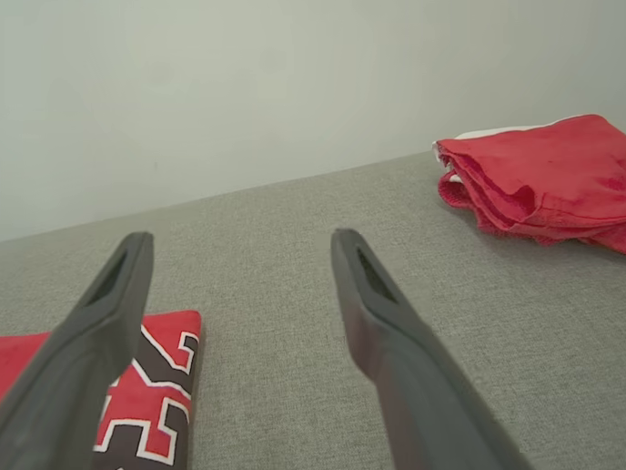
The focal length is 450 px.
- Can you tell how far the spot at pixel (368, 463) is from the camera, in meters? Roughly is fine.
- That's 0.21 meters.
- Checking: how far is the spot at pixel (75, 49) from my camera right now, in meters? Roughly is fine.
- Approximately 0.55 meters.
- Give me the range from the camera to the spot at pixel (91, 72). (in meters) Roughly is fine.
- The depth is 0.57 meters.
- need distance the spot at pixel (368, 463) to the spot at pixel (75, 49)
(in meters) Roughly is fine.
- The distance is about 0.59 meters.
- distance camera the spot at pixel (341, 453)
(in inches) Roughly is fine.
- I'd say 9 inches.
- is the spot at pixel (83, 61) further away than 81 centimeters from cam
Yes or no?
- No
